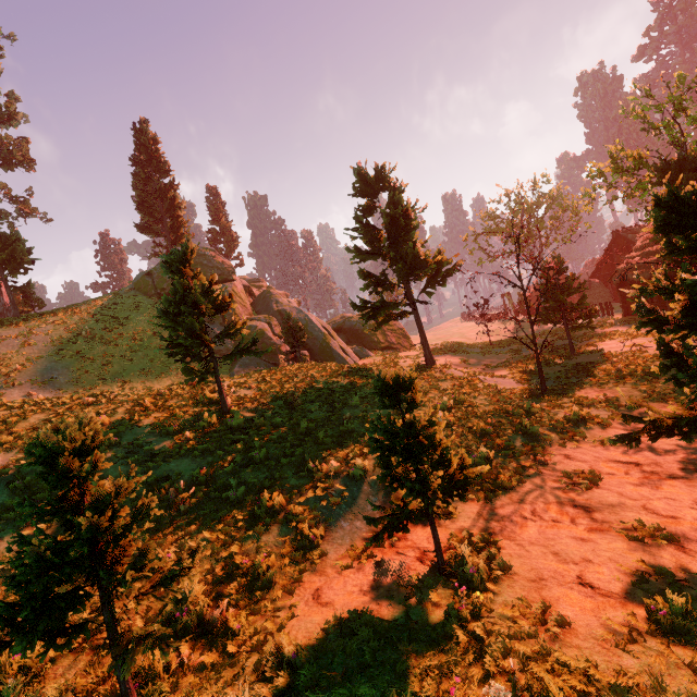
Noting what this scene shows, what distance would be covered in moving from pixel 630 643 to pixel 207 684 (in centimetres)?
525

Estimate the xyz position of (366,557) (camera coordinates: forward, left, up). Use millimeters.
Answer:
(6762, -349, -4046)

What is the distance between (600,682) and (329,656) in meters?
3.08

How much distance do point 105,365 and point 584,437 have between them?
79.7ft

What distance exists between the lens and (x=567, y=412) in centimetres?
1223

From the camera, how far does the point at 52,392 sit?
1833cm

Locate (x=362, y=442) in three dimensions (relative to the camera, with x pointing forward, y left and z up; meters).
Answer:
(10.64, -0.42, -2.88)

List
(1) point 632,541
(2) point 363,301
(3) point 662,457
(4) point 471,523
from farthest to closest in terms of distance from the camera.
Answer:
1. (2) point 363,301
2. (3) point 662,457
3. (4) point 471,523
4. (1) point 632,541

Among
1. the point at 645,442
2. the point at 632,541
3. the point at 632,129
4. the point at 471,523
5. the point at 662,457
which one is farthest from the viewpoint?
the point at 632,129

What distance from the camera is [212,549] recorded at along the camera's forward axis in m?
6.94

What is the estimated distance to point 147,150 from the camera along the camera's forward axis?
33.0m

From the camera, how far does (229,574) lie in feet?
21.4

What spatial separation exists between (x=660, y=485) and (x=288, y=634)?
8.58 meters

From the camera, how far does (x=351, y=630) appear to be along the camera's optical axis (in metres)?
4.90

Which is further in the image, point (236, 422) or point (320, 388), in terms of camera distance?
point (320, 388)

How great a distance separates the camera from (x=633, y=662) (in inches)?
155

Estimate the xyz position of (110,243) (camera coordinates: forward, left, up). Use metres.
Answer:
(67.38, 46.00, 20.32)

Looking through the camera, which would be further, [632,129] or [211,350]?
[632,129]

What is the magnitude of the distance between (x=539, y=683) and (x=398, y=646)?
5.37 ft

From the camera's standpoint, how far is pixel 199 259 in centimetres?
2645

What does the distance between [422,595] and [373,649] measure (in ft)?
4.41

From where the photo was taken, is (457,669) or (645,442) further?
(645,442)

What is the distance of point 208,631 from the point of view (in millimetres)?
5527
